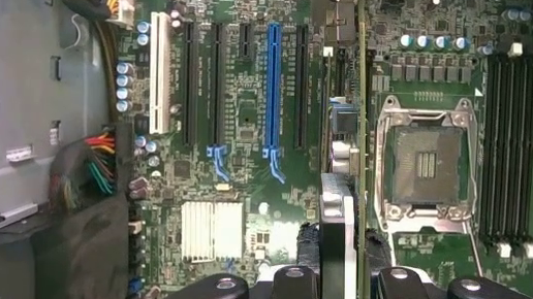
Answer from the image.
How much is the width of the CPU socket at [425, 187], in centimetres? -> About 7.5 cm, judging by the image.
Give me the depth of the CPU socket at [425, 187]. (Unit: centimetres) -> Somewhere near 30.6 cm.
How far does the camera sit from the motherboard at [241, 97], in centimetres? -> Its depth is about 30.1 cm.
